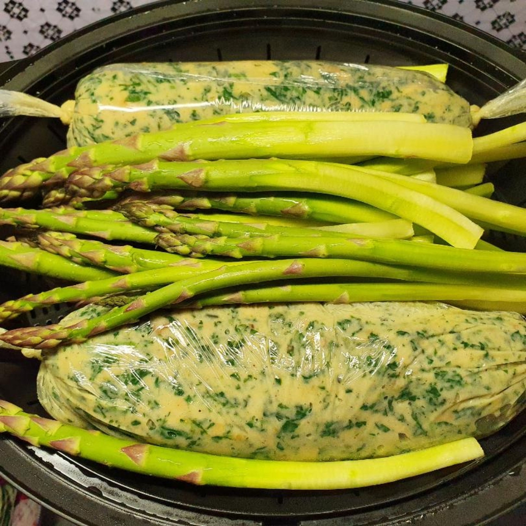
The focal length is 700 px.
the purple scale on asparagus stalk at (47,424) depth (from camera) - 29 centimetres
